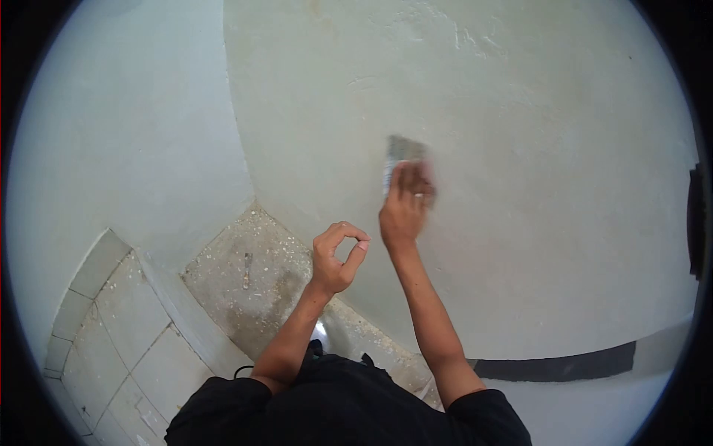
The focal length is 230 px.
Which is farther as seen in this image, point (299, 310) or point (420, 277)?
point (420, 277)

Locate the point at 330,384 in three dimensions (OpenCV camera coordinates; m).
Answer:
(-0.078, 0.467, 0.534)

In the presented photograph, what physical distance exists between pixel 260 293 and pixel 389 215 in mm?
791

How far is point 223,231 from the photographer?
99.9cm

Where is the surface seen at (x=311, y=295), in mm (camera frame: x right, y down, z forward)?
(-74, 118, 351)

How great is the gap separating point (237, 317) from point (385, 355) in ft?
3.26

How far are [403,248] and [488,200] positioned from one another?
17.5 centimetres

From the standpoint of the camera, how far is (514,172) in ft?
0.79

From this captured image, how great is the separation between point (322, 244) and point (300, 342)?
0.19 metres

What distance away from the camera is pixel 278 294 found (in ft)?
3.09

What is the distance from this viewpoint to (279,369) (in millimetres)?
346

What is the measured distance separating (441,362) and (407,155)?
0.36 meters

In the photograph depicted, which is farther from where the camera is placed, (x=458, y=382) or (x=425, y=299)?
(x=425, y=299)

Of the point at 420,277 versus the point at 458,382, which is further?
the point at 420,277

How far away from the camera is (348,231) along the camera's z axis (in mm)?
331

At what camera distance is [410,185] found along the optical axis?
1.202 feet

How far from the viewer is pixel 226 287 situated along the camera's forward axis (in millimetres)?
896

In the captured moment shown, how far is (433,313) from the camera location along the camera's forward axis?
1.226ft

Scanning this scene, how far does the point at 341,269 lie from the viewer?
12.71 inches

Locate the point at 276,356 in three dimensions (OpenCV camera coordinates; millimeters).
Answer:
(-146, 245, 344)

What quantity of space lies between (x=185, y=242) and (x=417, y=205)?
3.478 ft
